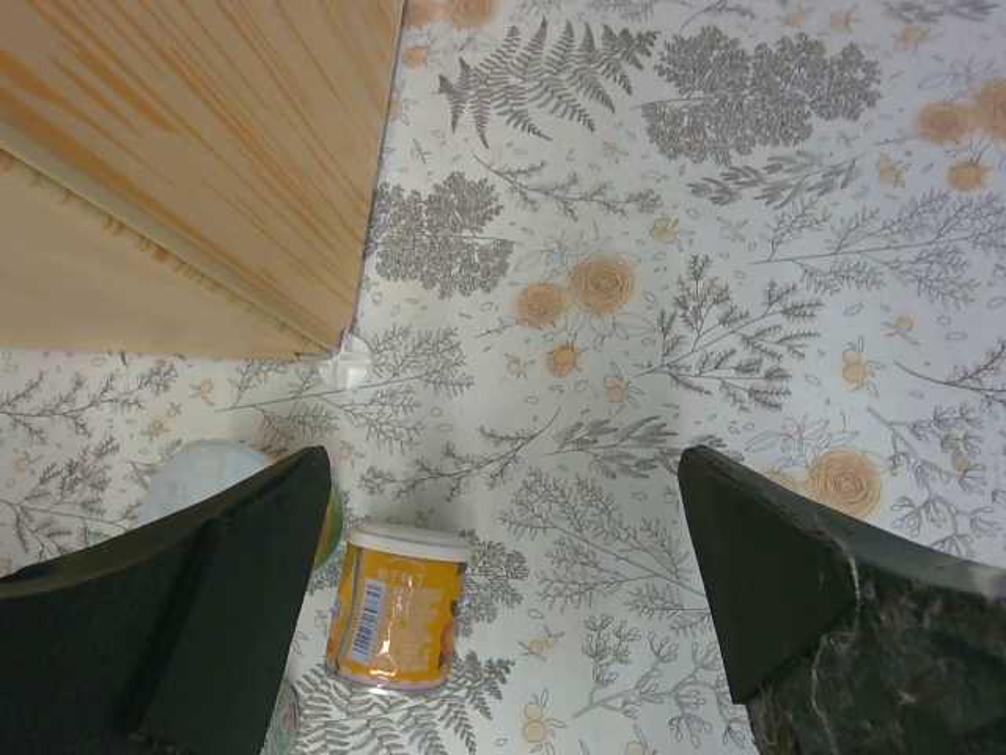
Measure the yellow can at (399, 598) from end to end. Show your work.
Real size ≈ 7.4 cm
Endpoints: (384, 686), (412, 528)
Size in pixels = √((412 - 384)² + (686 - 528)²) = 160 px
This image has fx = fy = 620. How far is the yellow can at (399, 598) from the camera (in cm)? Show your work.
Depth = focal length × real size / size in pixels = 620 × 7.4 / 160 = 28.7 cm
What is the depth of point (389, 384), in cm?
38.9
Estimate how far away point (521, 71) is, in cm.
43.0
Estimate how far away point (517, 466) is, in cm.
36.8
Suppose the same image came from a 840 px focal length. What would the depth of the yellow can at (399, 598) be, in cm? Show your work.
Depth = focal length × real size / size in pixels = 840 × 7.4 / 160 = 38.9 cm
